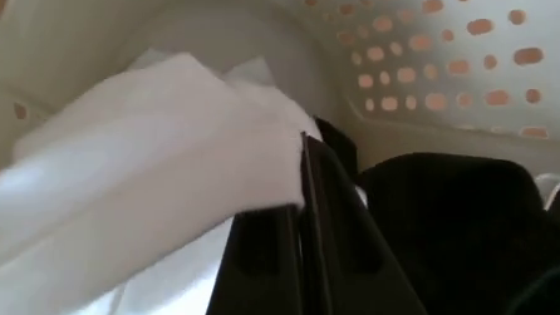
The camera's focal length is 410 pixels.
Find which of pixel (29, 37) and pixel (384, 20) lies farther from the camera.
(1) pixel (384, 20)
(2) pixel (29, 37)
1
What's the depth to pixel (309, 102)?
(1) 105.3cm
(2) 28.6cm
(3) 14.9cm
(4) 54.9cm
4
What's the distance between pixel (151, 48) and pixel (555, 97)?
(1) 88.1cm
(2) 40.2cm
2
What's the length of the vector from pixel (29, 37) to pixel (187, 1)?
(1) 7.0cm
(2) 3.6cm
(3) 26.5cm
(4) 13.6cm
3
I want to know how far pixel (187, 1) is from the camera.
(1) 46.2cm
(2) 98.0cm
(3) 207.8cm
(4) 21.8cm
1
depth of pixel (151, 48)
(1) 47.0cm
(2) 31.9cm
1
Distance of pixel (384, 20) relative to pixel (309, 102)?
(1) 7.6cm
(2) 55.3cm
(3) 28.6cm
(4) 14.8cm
4
